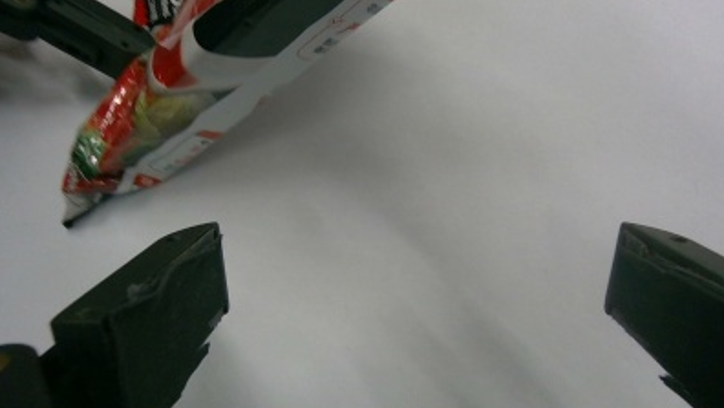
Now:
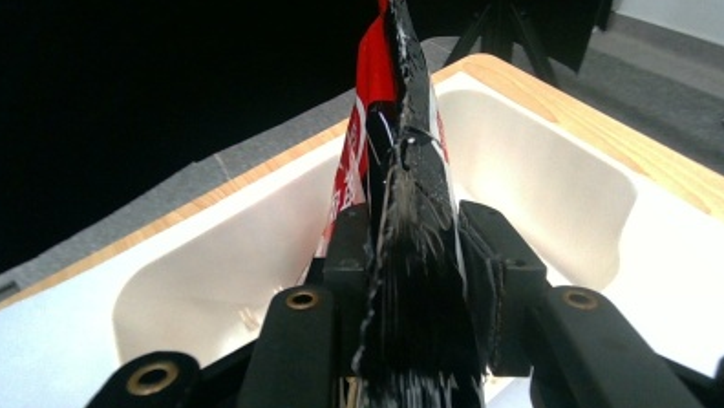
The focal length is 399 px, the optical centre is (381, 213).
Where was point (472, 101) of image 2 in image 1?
out of view
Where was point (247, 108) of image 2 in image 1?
out of view
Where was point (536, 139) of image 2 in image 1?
out of view
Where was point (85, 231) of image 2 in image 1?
out of view
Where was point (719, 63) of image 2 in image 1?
out of view
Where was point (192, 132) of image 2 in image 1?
out of view
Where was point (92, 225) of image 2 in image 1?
out of view
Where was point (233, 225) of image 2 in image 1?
out of view
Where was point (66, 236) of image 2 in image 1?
out of view
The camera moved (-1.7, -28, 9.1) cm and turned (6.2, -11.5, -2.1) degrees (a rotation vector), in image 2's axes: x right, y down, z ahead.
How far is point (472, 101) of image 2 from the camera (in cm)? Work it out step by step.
Match in image 1: out of view, so can't triangulate
Depth by eye ≈ 24.7 cm
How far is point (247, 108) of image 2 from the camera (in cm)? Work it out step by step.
Match in image 1: out of view, so can't triangulate
Depth by eye ≈ 121.5 cm
